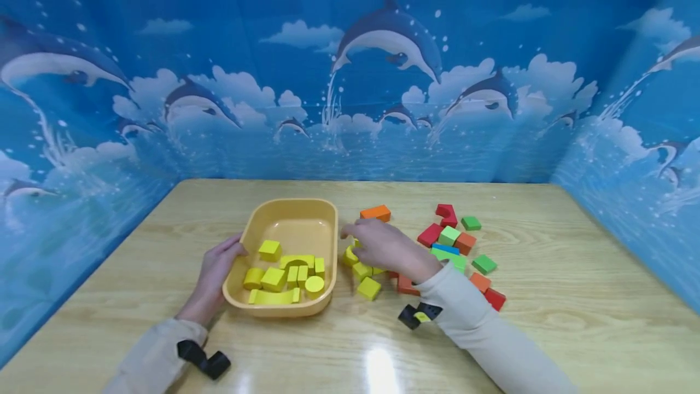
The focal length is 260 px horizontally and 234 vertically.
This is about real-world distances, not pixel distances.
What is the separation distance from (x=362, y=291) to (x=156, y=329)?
0.28 metres

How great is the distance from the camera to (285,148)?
606 millimetres

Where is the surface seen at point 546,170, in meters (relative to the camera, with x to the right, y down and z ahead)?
(0.501, -0.077, 0.664)

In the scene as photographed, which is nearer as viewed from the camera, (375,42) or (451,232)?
(375,42)

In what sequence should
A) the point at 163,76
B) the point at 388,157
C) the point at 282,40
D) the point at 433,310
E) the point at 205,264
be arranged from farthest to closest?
1. the point at 388,157
2. the point at 163,76
3. the point at 282,40
4. the point at 205,264
5. the point at 433,310

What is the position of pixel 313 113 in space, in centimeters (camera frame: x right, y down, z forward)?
(-7.6, -19.2, 53.4)

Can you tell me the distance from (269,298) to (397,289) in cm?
20.6

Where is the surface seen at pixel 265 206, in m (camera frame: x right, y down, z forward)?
(-0.164, 0.019, 0.501)

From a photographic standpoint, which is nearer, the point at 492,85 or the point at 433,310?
the point at 433,310

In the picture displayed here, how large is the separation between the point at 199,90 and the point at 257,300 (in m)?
0.45

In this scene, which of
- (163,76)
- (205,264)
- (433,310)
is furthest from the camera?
(163,76)

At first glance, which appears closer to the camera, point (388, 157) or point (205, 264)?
point (205, 264)

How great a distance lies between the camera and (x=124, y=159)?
0.52 m

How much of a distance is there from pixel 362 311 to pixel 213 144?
52.5 centimetres

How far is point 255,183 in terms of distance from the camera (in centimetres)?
68.0

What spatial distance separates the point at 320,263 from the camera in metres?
0.44

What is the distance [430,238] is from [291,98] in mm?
408

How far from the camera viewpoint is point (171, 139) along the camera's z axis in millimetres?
585

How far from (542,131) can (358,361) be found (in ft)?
2.02

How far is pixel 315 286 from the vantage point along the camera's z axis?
1.339ft

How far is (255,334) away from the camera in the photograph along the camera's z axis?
0.38m

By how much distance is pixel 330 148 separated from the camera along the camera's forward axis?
23.74 inches

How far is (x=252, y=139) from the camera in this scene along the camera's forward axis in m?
0.58
